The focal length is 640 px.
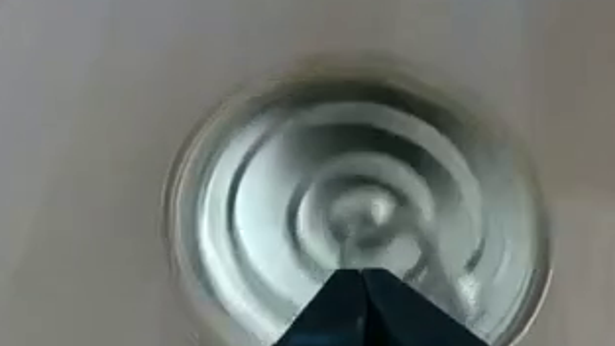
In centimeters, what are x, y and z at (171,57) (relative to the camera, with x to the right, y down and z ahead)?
(-4.5, -3.8, 21.0)

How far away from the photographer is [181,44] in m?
0.213

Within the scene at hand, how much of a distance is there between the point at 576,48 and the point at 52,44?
180 millimetres

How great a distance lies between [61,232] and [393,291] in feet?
0.372

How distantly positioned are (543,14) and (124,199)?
0.527 ft

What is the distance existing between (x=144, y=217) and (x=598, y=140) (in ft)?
0.469

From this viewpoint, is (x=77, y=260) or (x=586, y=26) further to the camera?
(x=586, y=26)

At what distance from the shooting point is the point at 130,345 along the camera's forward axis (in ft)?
0.521

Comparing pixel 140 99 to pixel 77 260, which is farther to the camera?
pixel 140 99

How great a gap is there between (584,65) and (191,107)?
0.135 meters

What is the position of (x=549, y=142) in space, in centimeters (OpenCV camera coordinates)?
(7.6, -1.0, 20.2)

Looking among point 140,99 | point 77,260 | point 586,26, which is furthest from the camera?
point 586,26

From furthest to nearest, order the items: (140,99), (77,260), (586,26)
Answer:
(586,26) → (140,99) → (77,260)

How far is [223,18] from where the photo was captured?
0.220 m

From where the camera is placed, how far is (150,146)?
191 millimetres

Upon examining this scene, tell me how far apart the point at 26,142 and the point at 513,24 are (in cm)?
16.8

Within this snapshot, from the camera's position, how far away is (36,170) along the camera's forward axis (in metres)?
0.184

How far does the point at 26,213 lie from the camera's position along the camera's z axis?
0.578ft

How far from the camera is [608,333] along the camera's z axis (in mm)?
170

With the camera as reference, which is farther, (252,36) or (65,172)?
(252,36)

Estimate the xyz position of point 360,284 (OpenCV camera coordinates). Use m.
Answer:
(0.008, 0.017, 0.097)

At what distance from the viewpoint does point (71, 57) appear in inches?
8.13

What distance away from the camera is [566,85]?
216mm
